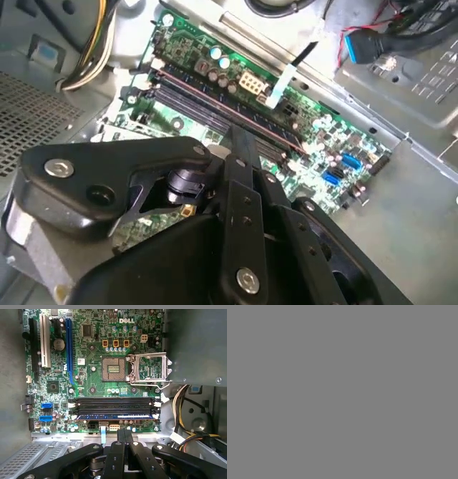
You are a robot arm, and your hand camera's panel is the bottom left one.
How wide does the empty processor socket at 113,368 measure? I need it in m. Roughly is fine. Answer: I'd estimate 0.04 metres.
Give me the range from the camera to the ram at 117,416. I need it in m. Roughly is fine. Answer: I'd estimate 0.24 metres.
